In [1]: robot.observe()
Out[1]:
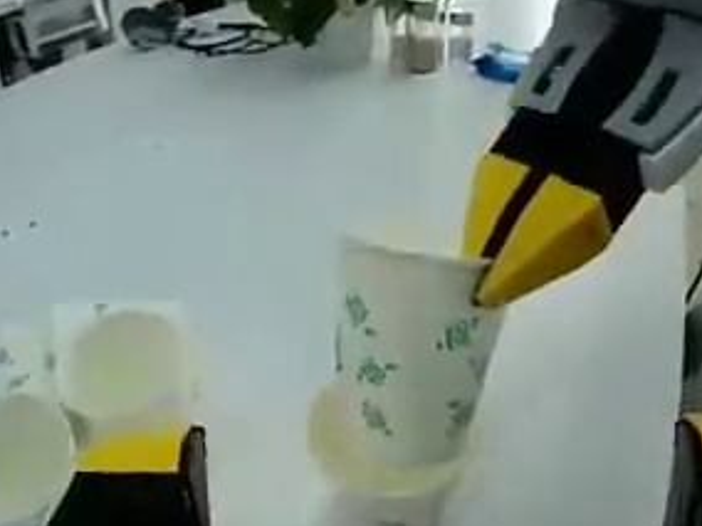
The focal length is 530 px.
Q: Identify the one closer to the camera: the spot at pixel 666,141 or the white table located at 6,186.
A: The spot at pixel 666,141
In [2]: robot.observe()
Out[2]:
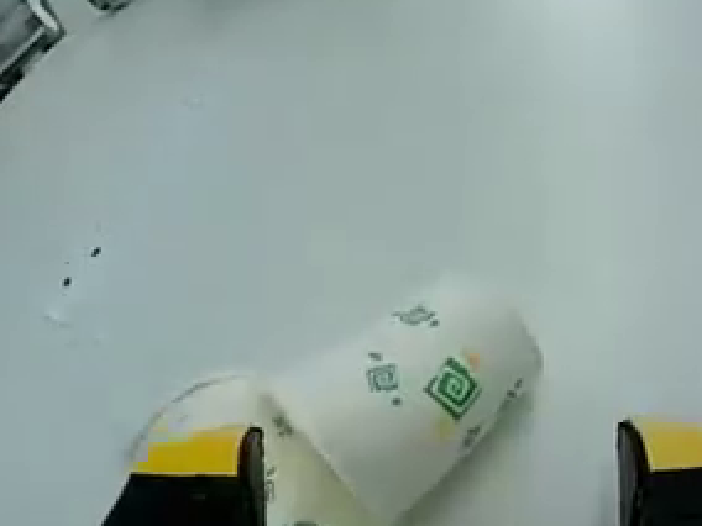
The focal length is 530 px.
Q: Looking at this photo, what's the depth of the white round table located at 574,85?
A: 29.9 centimeters
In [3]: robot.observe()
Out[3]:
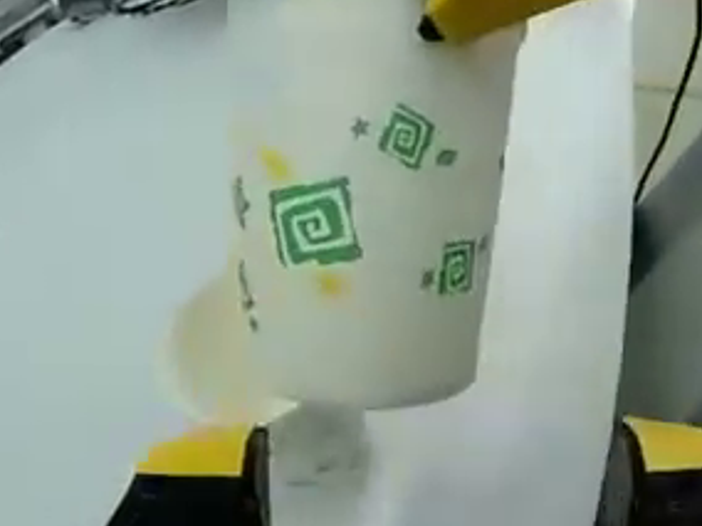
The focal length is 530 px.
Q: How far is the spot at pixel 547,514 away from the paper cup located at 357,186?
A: 21.2 centimeters
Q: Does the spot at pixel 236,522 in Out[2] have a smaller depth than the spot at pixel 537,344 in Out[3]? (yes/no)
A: Yes
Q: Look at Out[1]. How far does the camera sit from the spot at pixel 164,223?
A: 49.0 centimeters
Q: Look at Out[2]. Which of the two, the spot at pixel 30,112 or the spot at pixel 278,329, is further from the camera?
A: The spot at pixel 30,112
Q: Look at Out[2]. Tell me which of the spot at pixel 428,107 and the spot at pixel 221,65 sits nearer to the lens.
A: The spot at pixel 428,107
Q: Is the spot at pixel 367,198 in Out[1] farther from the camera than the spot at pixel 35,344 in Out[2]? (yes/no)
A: Yes
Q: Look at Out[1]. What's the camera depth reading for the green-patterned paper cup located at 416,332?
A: 17.2 centimeters
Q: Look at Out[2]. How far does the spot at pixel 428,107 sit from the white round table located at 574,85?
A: 9.8 centimeters
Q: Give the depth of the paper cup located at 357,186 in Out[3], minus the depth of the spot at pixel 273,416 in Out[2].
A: -7.1 centimeters
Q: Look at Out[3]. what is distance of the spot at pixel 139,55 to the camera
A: 71.9 centimeters
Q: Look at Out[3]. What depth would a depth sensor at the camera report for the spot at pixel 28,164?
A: 55.6 centimeters
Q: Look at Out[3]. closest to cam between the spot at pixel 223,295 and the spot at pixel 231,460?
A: The spot at pixel 231,460
